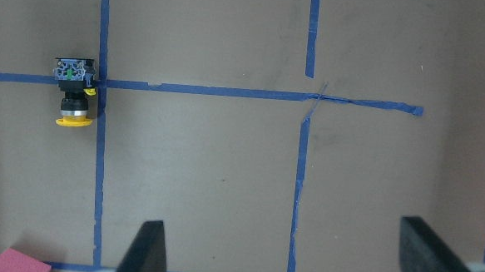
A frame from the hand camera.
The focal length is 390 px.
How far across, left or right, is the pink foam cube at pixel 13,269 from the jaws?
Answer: 0.298 m left
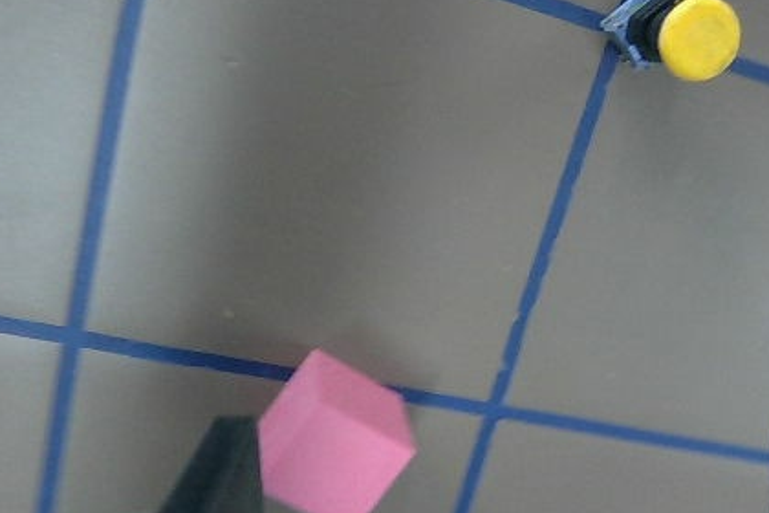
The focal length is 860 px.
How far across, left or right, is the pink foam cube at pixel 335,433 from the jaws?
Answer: 0.077 m left
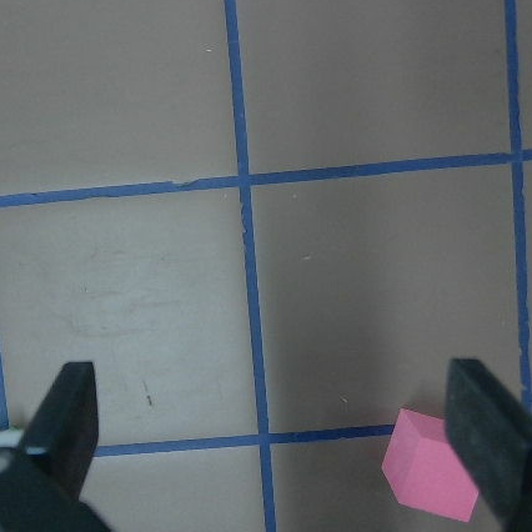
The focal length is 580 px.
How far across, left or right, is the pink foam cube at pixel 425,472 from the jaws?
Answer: 0.142 m right
